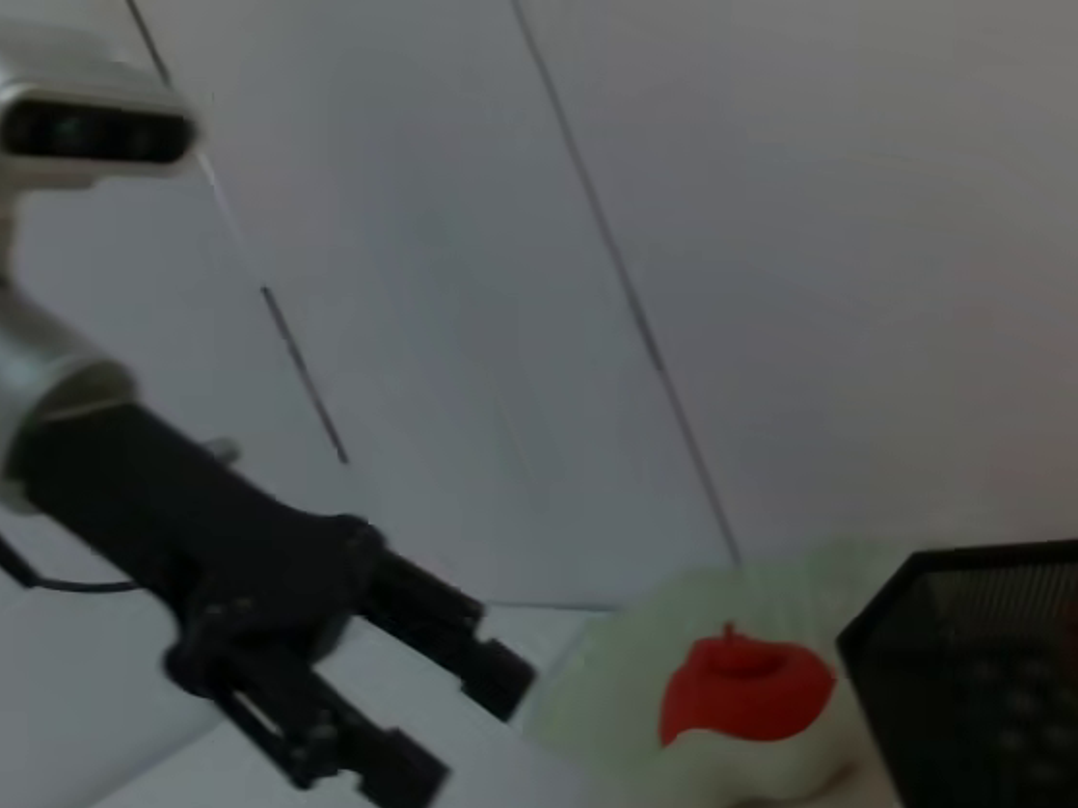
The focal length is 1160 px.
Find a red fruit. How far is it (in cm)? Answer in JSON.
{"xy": [741, 685], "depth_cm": 50.1}
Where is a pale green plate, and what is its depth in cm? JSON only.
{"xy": [616, 695], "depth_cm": 59.2}
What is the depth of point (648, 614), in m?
0.632
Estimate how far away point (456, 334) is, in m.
0.803
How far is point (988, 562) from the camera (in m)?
0.406
